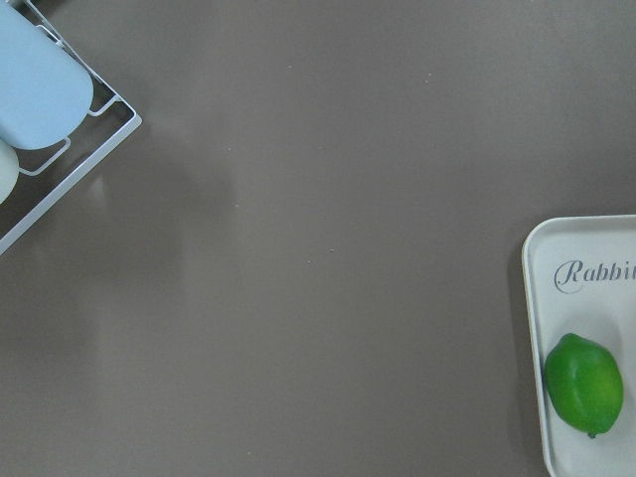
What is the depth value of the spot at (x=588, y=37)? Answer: 42.8 cm
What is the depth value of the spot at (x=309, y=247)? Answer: 39.1 cm
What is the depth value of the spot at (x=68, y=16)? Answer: 42.7 cm
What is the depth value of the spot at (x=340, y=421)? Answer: 36.7 cm
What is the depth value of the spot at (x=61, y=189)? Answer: 39.3 cm
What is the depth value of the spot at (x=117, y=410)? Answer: 36.7 cm
